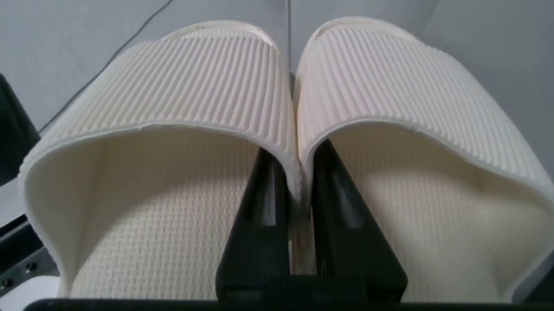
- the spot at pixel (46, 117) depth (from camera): 0.89 m.
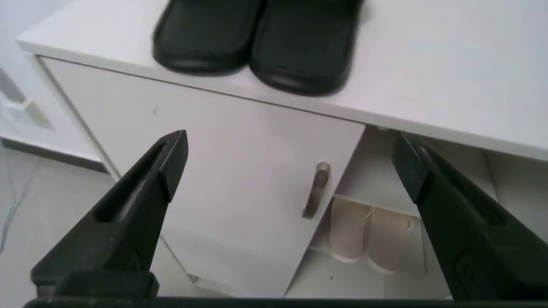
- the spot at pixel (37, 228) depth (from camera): 0.88 m.
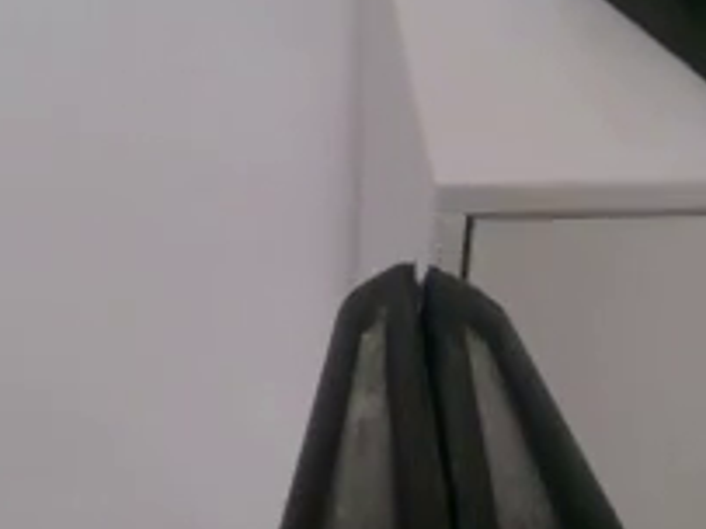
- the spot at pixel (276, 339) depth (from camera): 0.64 m.
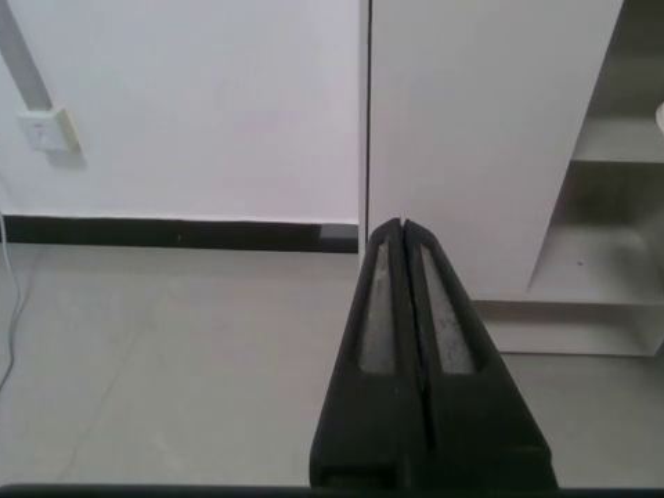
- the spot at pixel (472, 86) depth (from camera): 0.45 m.
